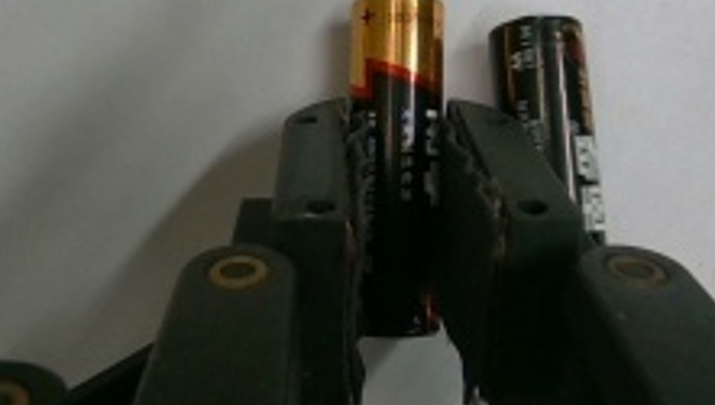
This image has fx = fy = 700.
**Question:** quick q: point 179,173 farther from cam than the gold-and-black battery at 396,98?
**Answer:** Yep

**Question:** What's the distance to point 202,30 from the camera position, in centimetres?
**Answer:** Around 11.0 centimetres

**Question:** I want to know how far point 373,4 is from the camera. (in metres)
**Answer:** Around 0.091 metres

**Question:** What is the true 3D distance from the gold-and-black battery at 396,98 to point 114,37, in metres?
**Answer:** Around 0.050 metres

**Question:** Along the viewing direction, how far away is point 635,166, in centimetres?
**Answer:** Around 11.5 centimetres

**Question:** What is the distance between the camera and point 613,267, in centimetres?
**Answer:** Around 7.1 centimetres

